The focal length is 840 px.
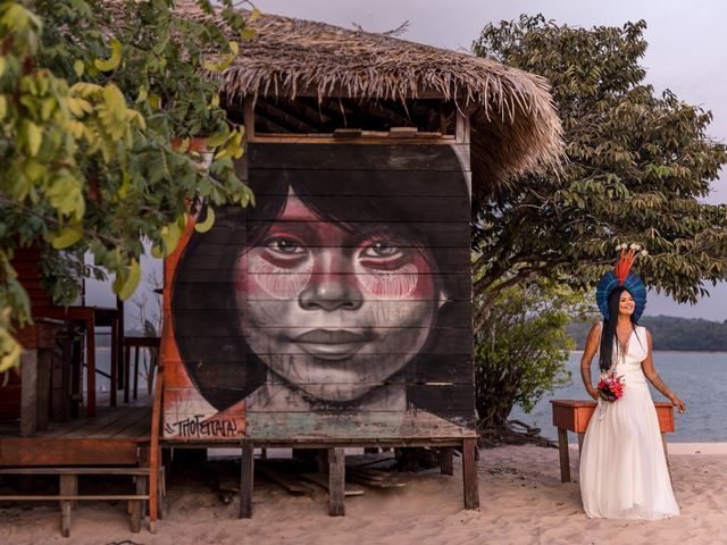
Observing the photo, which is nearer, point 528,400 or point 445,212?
point 445,212

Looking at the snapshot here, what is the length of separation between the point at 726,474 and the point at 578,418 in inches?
107

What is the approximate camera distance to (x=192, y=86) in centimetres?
460

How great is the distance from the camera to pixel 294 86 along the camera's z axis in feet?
21.2

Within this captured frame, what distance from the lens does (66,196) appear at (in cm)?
258

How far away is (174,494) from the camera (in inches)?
292

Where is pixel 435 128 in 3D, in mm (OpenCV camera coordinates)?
(647, -1288, 7543)

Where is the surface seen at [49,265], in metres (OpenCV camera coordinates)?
(-1.58, -0.04, 4.23)

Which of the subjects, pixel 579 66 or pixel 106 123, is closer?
pixel 106 123

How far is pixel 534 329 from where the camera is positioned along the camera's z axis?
43.2ft

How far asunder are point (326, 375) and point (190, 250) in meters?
1.47

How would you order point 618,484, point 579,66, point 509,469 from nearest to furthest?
point 618,484 < point 509,469 < point 579,66

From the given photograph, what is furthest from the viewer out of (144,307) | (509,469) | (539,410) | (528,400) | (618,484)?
(539,410)

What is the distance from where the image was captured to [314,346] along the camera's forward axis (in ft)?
22.0

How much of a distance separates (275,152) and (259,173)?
0.21 m

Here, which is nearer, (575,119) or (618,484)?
(618,484)

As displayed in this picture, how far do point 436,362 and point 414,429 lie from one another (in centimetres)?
56

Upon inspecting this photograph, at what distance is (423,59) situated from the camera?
669 centimetres

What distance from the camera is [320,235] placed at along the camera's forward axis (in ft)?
22.2

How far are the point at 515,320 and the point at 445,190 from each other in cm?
685

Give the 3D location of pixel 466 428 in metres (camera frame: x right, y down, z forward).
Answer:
(0.82, 1.24, 6.69)

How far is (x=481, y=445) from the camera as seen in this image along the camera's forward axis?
12.0 meters

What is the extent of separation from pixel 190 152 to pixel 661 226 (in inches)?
277
